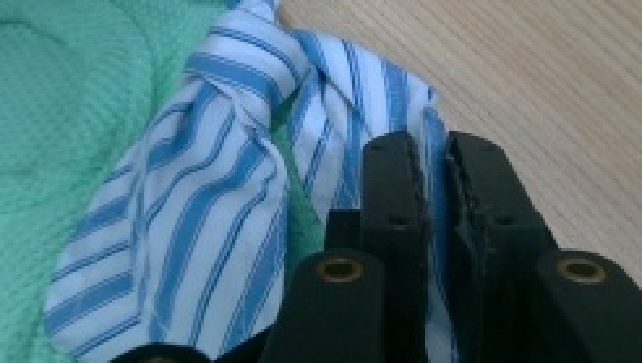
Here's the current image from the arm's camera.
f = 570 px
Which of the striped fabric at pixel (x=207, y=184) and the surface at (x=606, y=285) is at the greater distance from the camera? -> The striped fabric at pixel (x=207, y=184)
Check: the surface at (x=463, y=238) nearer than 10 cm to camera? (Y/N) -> Y
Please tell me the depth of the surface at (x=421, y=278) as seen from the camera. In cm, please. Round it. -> About 7 cm
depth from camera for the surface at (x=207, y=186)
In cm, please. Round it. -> About 10 cm
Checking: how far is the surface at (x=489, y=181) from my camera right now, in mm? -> About 80 mm
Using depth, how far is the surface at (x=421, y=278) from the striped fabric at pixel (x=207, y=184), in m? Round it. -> About 0.04 m
